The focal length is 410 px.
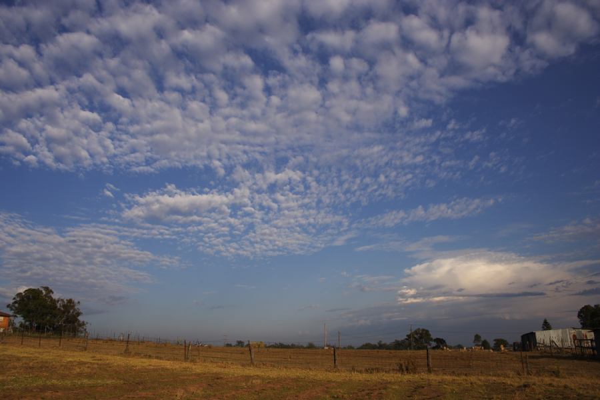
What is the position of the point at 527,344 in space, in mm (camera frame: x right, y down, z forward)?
(37817, 24045, 68688)

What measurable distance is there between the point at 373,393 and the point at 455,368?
19.7 metres

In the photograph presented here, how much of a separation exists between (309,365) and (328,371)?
10510 millimetres

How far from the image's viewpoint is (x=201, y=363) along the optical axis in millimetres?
32781

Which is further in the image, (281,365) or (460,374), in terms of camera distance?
(281,365)

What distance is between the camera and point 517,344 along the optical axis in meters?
75.5

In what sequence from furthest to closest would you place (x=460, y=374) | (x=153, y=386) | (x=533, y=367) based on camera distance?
(x=533, y=367) → (x=460, y=374) → (x=153, y=386)

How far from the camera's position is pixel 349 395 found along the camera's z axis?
1638 centimetres

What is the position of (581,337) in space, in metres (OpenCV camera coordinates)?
(41.51, 20.34, 60.91)

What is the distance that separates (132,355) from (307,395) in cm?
2710

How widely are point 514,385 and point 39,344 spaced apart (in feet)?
173

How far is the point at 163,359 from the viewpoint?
1382 inches

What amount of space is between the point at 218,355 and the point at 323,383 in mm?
39787

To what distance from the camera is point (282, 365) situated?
106 ft

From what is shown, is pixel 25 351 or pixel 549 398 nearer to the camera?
pixel 549 398

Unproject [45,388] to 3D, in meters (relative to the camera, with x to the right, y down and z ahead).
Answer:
(-10.25, 7.59, 16.61)

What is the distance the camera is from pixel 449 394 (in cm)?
1619

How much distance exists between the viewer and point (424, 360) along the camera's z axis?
143ft

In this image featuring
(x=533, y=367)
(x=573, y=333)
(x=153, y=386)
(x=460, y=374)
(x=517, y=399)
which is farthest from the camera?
(x=573, y=333)

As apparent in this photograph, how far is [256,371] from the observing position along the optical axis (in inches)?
1028

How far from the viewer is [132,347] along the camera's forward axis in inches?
2544

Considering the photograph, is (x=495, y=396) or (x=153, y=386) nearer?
(x=495, y=396)

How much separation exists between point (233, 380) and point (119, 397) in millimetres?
7015
